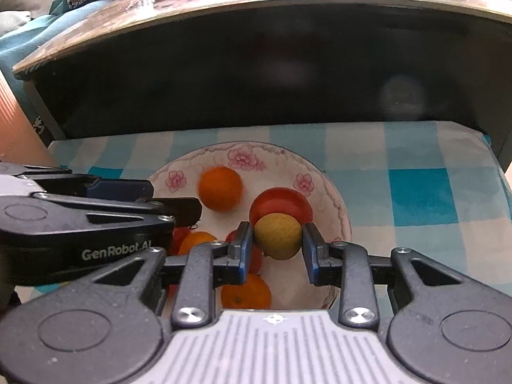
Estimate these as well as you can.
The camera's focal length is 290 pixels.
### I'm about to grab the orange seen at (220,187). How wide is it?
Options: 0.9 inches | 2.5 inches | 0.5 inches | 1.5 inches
1.5 inches

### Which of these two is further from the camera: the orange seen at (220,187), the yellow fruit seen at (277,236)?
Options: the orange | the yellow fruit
the orange

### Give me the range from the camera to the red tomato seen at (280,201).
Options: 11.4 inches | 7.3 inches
7.3 inches

